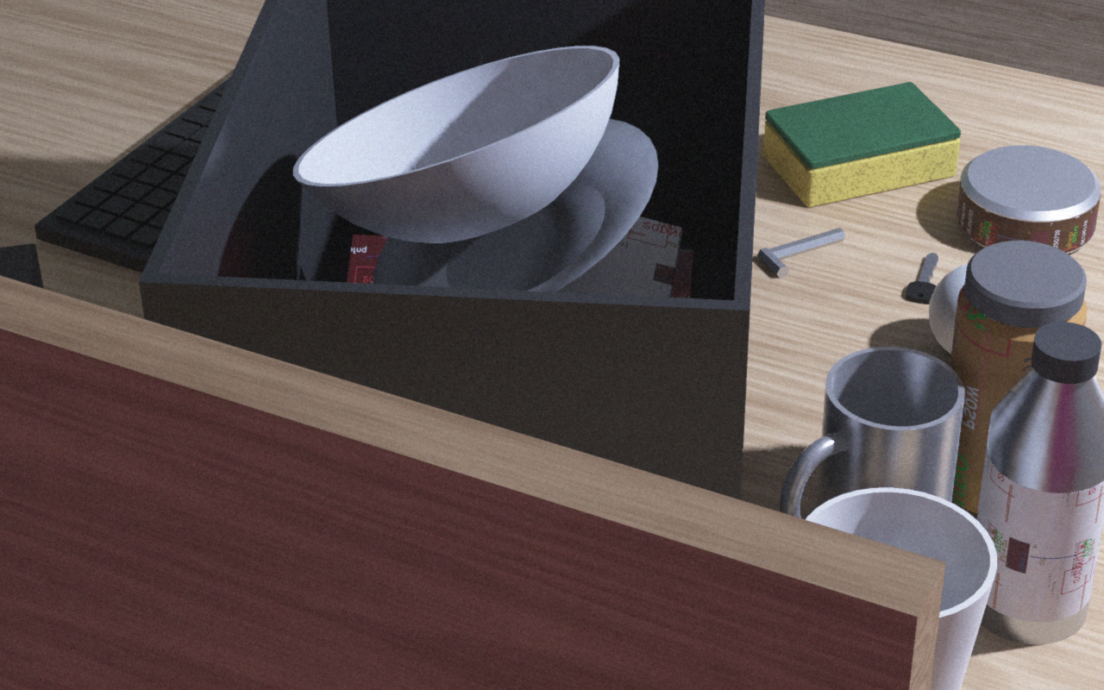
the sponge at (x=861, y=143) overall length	0.12 meters
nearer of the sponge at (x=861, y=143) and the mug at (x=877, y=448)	the mug
